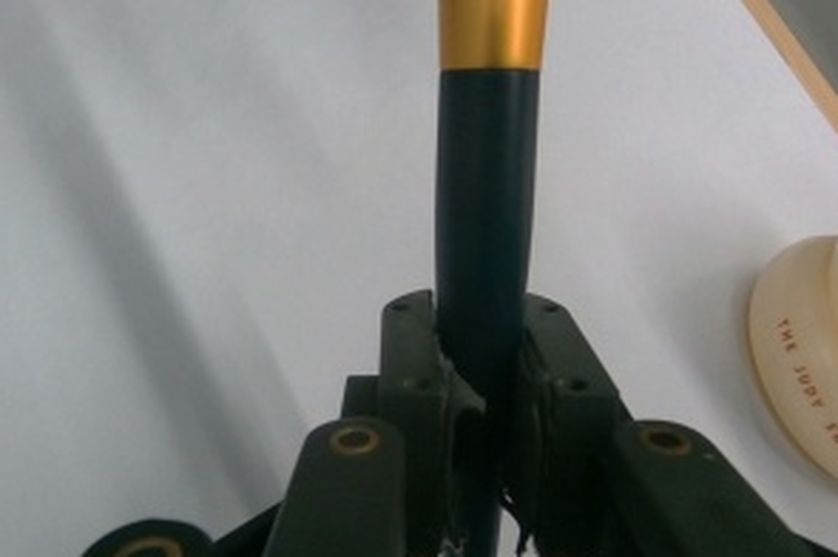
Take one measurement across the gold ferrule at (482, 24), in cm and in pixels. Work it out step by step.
Actual span ≈ 1.2 cm
Edge pixels: (441, 24), (543, 24)
Span in pixels = 543 - 441 = 102 px
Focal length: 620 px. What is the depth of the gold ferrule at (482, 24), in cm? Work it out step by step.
Distance from the camera = focal length * actual span / span in pixels = 620 * 1.2 / 102 = 7.3 cm
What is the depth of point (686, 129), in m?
0.28
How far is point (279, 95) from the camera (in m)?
0.18
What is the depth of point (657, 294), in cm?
22.2
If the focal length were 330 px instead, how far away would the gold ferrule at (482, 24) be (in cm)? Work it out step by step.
Distance from the camera = focal length * actual span / span in pixels = 330 * 1.2 / 102 = 3.9 cm
